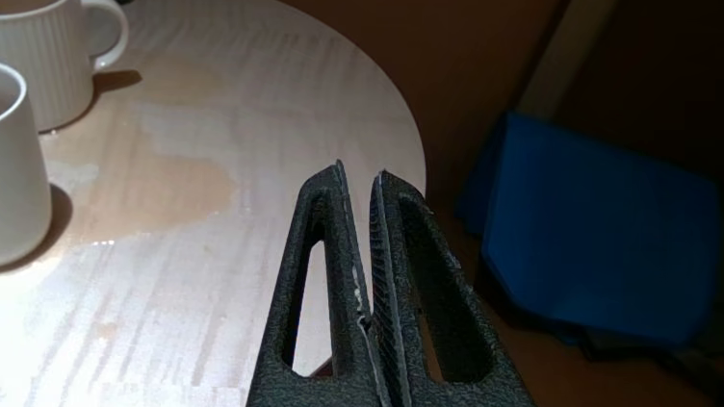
What's the camera's distance to point (162,216) in millimetres? Roughly is fine. Just the number. 397
Camera-to-point (25,336) range in millimetres? Roughly is fine. Just the number. 315
Is it the case that point (658,313) is closer to the camera than point (347,130)? Reply YES or NO. NO
From the camera, how far is point (722,253) in millimetres? Roughly is fine. Just the number. 778
Give me the range from the camera to point (429,120). Measure in millimetres. Roughly is fine. Just the number. 878
what depth is point (552,114) at
Measure in millimetres. Roughly is fine. Just the number. 850
If I drew a straight line from point (552,114) to point (347,130), how long would it be in millimetres? Roughly is fine. Just the number. 448
